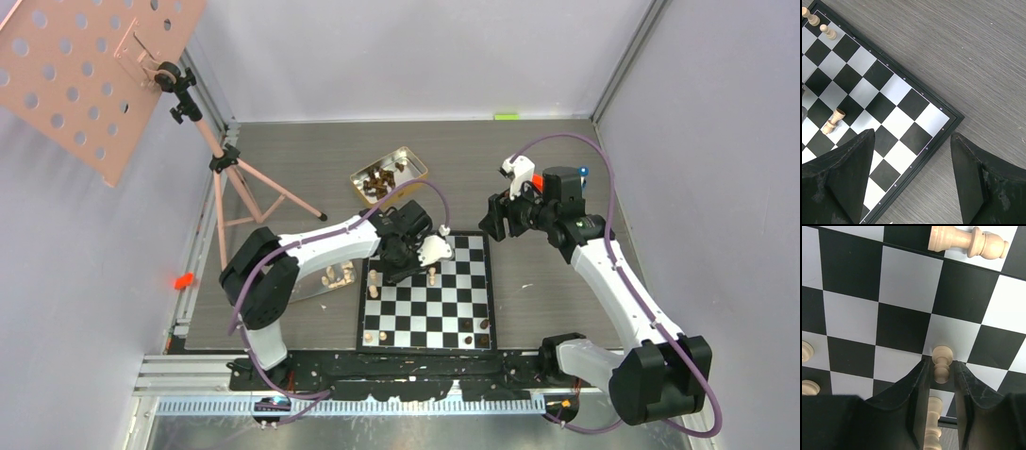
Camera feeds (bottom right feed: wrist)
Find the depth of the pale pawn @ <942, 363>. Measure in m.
0.138 meters.

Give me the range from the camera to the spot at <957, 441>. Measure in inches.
9.9 inches.

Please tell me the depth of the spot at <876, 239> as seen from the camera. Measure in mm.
118 millimeters.

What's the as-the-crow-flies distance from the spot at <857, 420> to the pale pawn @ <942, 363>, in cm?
10.2 centimeters.

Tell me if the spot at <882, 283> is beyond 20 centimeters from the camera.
No.

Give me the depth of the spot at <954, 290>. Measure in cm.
12.7 centimeters.

